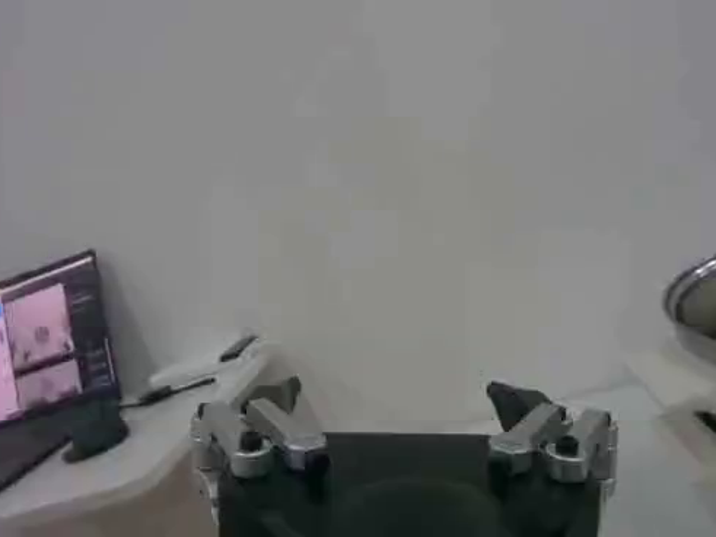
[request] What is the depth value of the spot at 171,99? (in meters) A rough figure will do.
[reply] 0.78 meters from the camera.
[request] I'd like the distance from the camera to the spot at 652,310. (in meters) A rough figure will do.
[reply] Somewhere near 0.68 meters.
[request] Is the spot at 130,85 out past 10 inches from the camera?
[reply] yes
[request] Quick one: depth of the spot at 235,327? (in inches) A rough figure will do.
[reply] Close to 33 inches.
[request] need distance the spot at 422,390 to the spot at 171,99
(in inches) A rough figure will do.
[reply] That's roughly 24 inches.
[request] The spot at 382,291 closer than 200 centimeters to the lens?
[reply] yes
